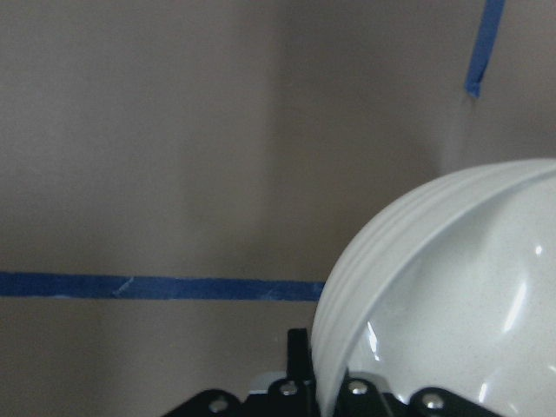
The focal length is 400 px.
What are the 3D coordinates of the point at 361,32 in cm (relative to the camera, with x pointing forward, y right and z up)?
(18.3, 3.7, 8.1)

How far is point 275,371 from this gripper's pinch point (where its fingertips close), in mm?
60

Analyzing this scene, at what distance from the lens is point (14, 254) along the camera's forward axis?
17.0 cm

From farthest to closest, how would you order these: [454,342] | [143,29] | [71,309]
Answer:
[454,342], [71,309], [143,29]

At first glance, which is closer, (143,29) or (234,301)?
(143,29)

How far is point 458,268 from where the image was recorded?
19.8 centimetres

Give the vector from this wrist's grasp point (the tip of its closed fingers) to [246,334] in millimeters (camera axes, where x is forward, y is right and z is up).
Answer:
(43, -30, -5)

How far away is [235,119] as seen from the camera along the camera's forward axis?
0.178m

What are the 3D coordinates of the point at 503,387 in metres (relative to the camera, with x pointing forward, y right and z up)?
(0.199, 0.110, -0.088)

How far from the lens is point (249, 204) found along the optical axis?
0.188 metres

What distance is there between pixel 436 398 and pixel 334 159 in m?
0.116

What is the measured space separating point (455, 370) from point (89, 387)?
0.583 ft

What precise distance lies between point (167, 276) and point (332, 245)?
0.081 m

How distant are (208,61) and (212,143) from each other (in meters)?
0.034

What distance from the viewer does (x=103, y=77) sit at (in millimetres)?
162

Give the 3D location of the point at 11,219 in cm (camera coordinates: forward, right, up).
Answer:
(16.6, -11.1, -0.4)

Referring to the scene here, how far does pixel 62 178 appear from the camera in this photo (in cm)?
16.8

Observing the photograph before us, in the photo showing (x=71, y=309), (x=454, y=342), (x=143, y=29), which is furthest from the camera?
(x=454, y=342)

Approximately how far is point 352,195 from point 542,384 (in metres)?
0.128

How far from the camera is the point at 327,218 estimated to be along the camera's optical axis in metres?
0.199

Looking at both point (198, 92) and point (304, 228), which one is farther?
point (304, 228)

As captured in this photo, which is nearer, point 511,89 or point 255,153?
point 255,153

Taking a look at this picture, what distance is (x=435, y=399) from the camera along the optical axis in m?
0.104

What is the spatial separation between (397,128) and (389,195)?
0.110 ft

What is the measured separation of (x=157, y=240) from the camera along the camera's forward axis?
182 mm

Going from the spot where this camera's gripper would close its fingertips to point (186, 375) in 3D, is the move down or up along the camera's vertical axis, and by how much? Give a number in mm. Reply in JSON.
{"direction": "down", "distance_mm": 25}

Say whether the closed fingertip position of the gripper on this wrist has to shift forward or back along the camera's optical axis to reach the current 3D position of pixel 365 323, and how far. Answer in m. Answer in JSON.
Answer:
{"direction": "back", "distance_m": 0.023}
